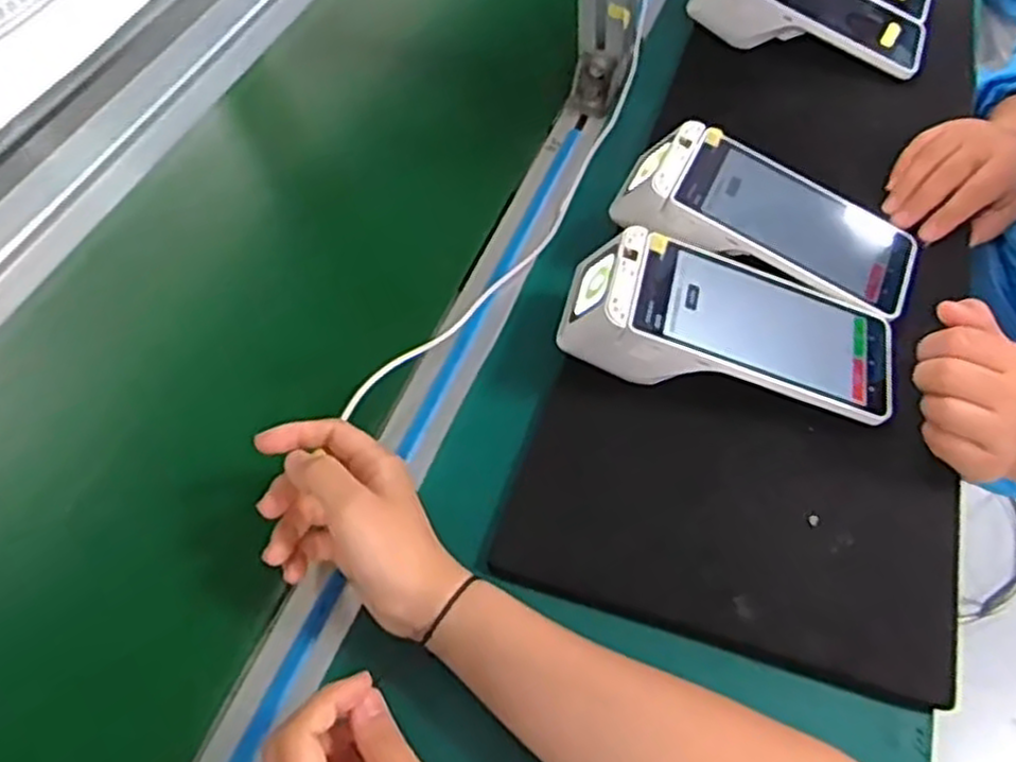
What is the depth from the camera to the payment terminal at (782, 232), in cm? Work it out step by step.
Edges: (635, 164), (915, 263)
Actual size across the line of sight ≈ 20.7 cm
Size in pixels = √((915 − 635)² + (263 − 164)²) = 297 px
Focal length ≈ 790 px
Distance from the camera = focal length × actual size ÷ size in pixels = 790 × 20.7 ÷ 297 = 55.1 cm
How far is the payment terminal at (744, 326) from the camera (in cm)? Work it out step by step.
Edges: (571, 281), (893, 399)
Actual size across the line of sight ≈ 21.5 cm
Size in pixels = √((893 − 571)² + (399 − 281)²) = 343 px
Distance from the camera = focal length × actual size ÷ size in pixels = 790 × 21.5 ÷ 343 = 49.5 cm
